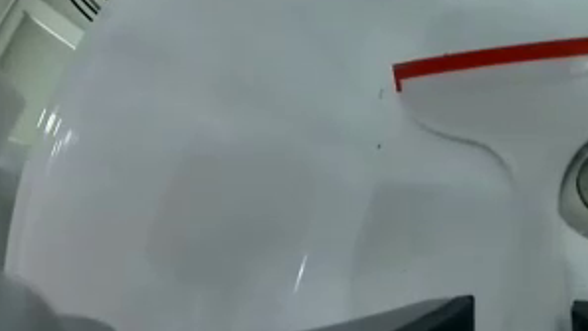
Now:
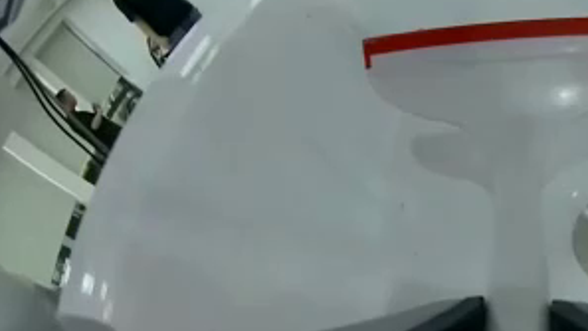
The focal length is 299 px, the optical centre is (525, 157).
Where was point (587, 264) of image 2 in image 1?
[566, 201]
